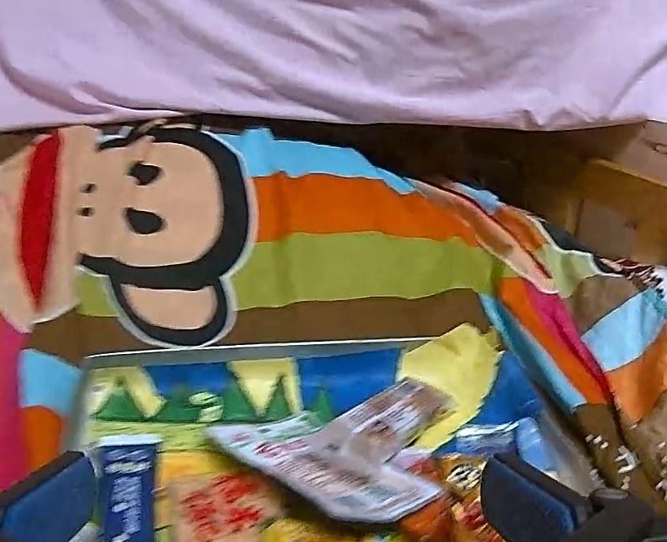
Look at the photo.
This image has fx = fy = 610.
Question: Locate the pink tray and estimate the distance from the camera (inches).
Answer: Not in frame.

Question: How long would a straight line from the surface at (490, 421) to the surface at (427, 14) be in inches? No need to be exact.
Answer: About 19 inches.

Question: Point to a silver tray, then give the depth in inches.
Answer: (154, 354), 18 inches

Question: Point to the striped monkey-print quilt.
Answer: (138, 234)

